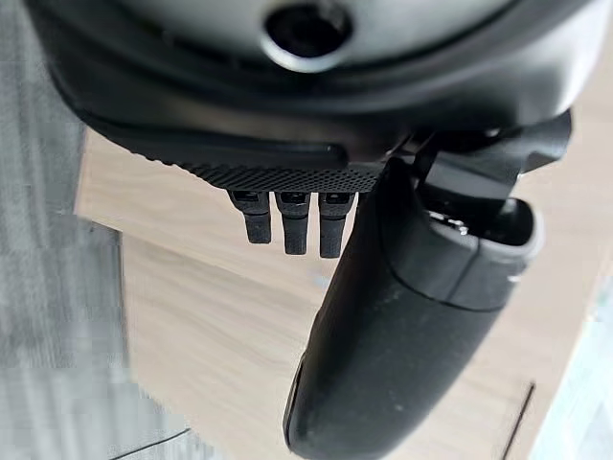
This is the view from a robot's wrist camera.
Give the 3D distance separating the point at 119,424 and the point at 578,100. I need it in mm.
1147 mm.
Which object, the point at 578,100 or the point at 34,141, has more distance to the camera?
The point at 34,141.
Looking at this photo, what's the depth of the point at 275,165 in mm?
65 mm.
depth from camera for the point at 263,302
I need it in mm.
453 mm.
